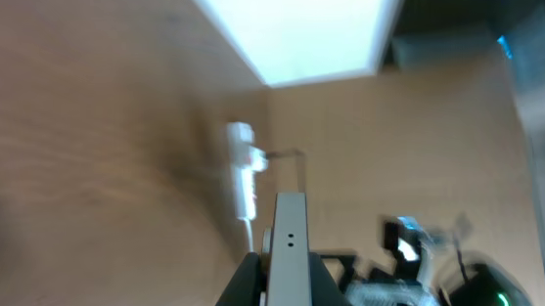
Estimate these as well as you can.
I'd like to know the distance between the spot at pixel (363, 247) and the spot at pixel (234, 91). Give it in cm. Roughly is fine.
Best guess: 62 cm.

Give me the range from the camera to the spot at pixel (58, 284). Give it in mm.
Its depth is about 245 mm.

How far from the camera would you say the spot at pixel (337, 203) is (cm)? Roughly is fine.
Roughly 101 cm.

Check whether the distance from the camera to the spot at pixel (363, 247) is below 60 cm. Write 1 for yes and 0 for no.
0

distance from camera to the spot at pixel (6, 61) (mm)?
228 mm.

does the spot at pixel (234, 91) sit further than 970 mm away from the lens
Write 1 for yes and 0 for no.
0

